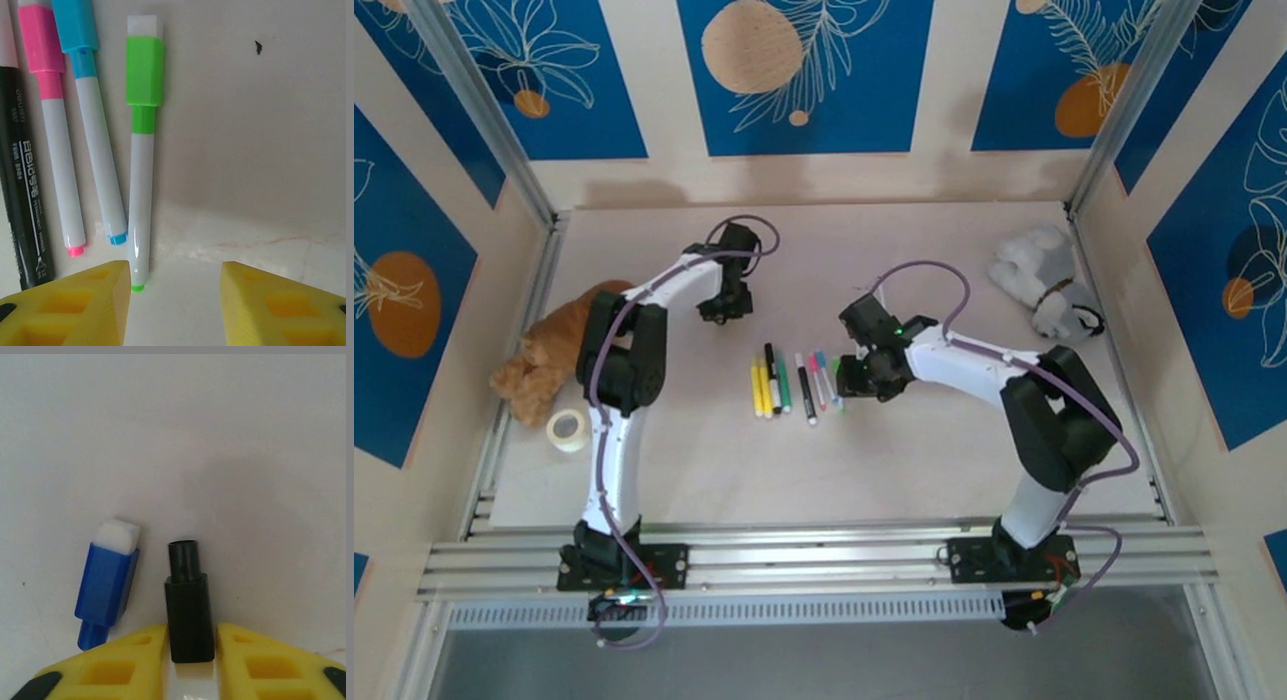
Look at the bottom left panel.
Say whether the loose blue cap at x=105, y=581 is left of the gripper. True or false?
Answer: True
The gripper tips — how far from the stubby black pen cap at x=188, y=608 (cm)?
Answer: I'd put it at 1.4cm.
